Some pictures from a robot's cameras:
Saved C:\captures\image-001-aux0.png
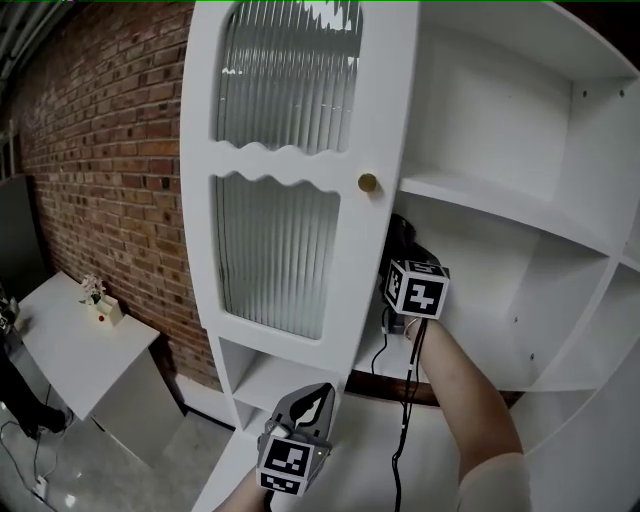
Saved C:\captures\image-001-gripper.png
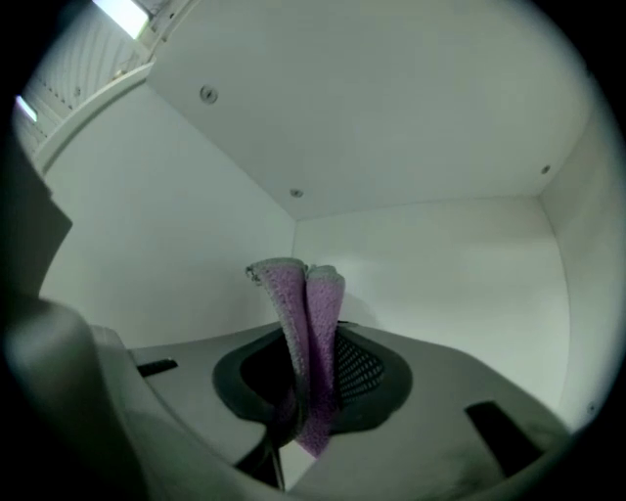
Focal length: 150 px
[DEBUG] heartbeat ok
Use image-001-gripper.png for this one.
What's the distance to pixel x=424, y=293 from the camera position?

12.2 cm.

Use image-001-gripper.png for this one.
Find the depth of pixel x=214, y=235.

11.1 cm.

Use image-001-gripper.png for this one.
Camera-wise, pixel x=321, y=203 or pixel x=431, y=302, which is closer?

Pixel x=431, y=302.

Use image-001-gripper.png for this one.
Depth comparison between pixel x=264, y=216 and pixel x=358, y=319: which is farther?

Pixel x=264, y=216.

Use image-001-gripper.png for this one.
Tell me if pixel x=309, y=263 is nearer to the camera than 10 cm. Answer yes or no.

No.

